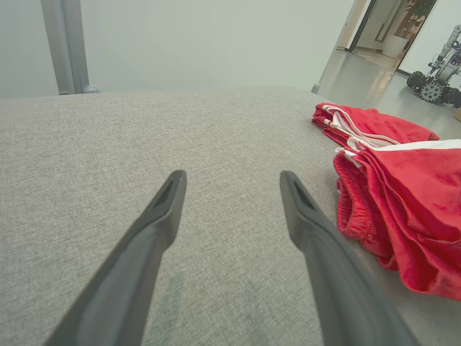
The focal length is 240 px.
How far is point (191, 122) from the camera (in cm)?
29.2
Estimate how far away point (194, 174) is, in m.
0.22
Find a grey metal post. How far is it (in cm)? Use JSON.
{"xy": [64, 34], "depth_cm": 46.3}
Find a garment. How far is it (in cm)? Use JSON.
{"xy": [420, 214], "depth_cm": 19.1}
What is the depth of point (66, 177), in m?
0.18
